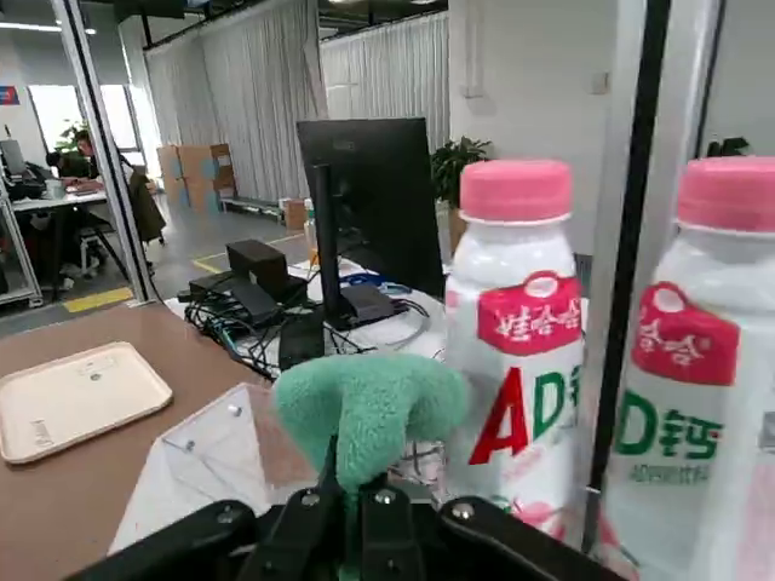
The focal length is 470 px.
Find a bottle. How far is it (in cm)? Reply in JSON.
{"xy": [512, 301], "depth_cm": 16.7}
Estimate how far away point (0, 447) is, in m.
0.649
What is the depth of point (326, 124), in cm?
99.7
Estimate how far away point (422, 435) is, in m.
0.158
